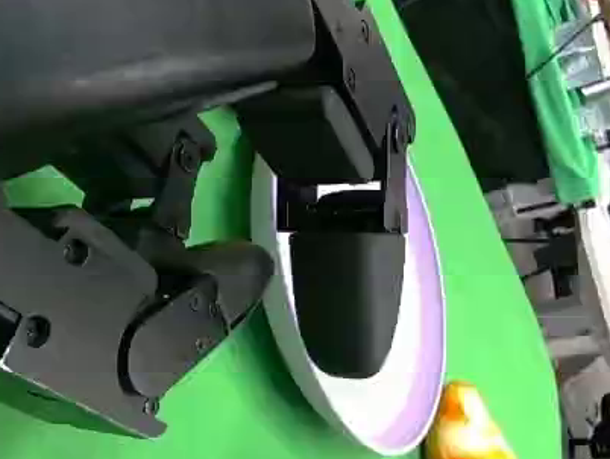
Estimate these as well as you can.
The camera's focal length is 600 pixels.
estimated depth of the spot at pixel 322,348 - 15 cm
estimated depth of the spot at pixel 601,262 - 119 cm
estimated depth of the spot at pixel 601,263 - 118 cm
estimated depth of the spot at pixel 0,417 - 15 cm
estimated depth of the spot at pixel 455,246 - 52 cm
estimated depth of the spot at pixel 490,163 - 103 cm
